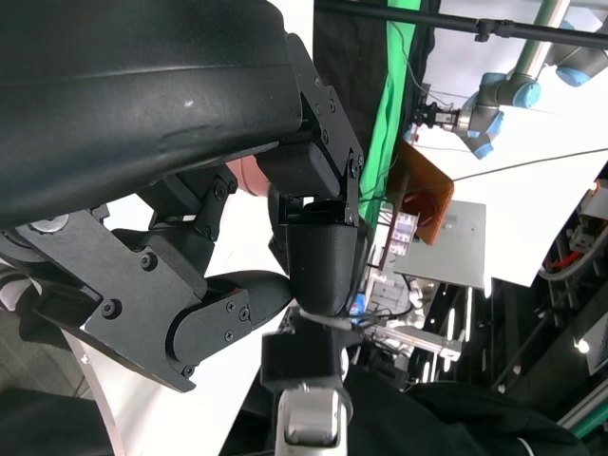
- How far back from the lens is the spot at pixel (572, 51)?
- 4.7 ft
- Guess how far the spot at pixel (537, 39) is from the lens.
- 2.4 ft
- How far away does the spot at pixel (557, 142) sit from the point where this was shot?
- 5.9 ft
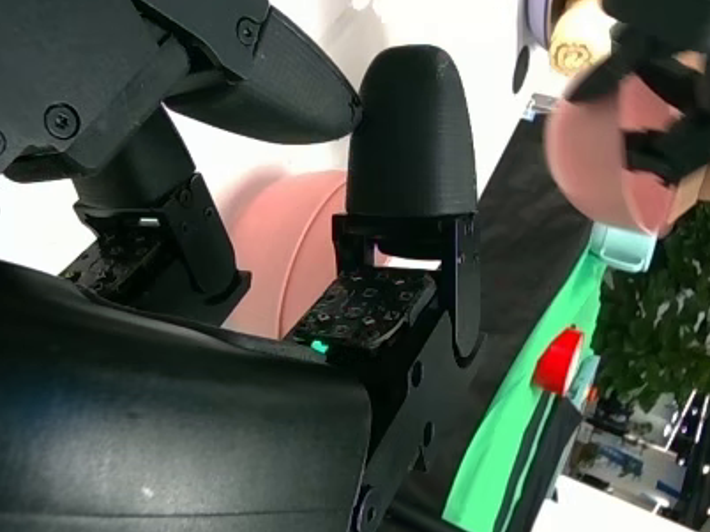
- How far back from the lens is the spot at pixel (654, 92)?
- 1.3 ft
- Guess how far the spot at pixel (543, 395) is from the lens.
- 3.4 ft
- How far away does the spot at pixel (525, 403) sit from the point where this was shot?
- 3.2 ft
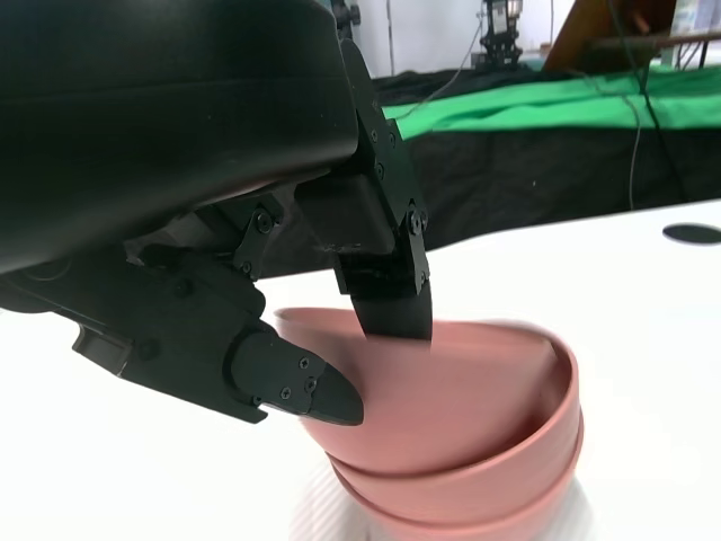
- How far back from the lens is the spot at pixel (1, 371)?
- 1.2 ft
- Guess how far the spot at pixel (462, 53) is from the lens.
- 5.9 ft
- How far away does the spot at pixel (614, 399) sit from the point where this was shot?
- 0.9 ft
